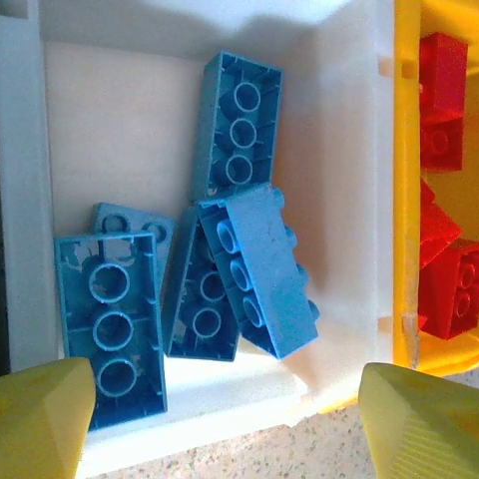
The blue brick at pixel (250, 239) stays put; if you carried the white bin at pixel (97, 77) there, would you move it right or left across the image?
Right
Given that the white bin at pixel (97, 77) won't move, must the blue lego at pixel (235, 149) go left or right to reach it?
Left
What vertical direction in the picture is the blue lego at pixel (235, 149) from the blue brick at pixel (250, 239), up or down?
Up
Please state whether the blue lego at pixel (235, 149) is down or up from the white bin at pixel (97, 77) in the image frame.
Down
